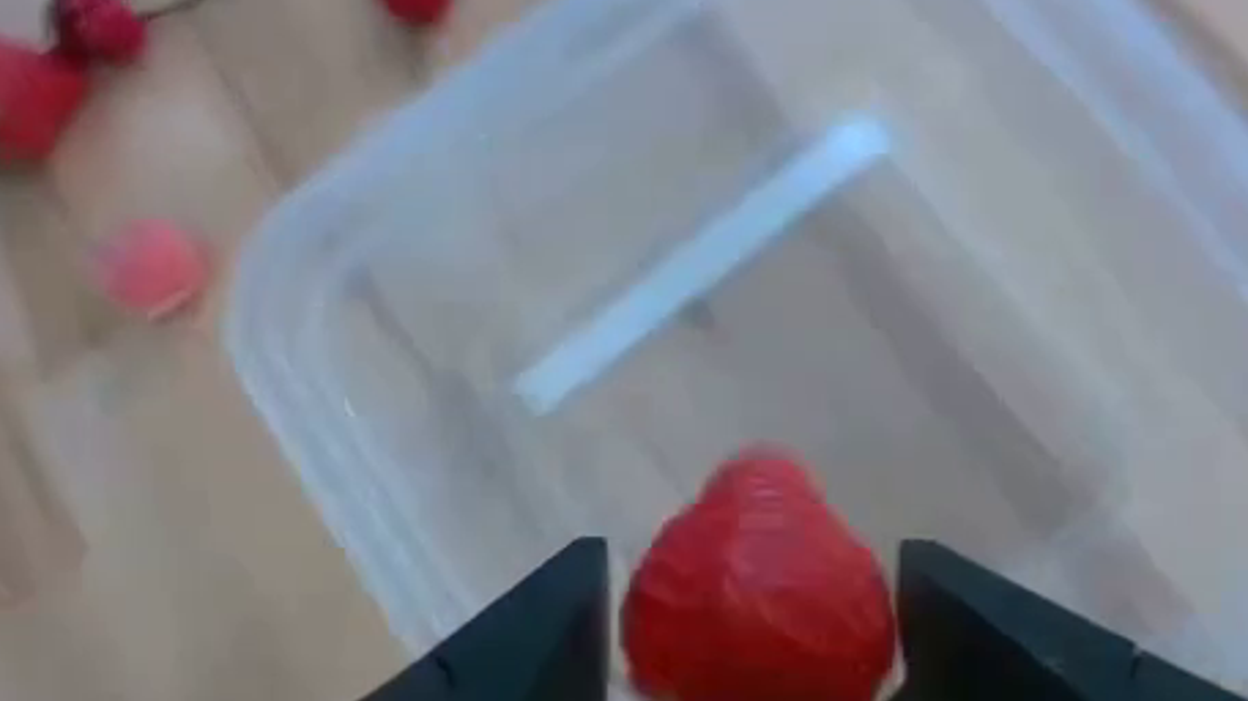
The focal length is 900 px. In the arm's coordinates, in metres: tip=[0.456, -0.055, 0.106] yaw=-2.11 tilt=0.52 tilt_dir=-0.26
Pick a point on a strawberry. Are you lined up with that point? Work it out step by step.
Strawberry: pixel (759, 601)
Where the gripper would land: (777, 582)
Offset right in the picture ~ 0.000 m
Offset up in the picture ~ -0.001 m
Picture right, in the arm's axes = (cos(yaw), sin(yaw)) = (cos(-2.11), sin(-2.11)) = (-0.513, -0.858)
Picture up, in the arm's axes = (-sin(yaw), cos(yaw)) = (0.858, -0.513)
Move = offset right * picture right + offset up * picture up = 0.000 * (-0.513, -0.858) + (-0.001) * (0.858, -0.513) = (-0.001, 0.001) m
New position = tip + move = (0.456, -0.055) + (-0.001, 0.001) = (0.455, -0.054) m
Distance to move = sqrt((-0.001)**2 + 0.001**2) = 0.001 m
Lined up (within 0.02 m)? 0.001 < 0.02, so yes
